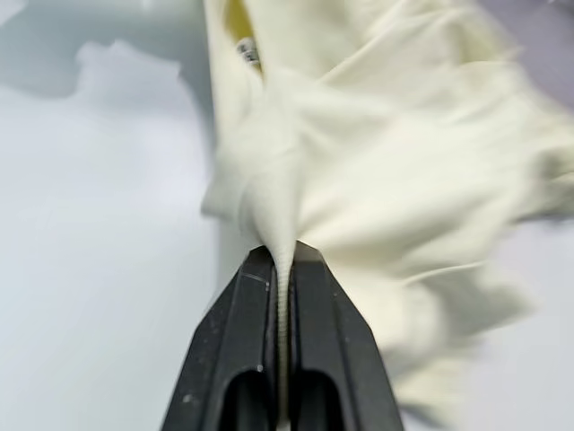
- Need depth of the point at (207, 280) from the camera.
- 0.130 m
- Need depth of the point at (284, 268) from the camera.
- 0.072 m
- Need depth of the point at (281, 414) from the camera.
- 0.062 m
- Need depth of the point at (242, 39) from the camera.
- 0.157 m
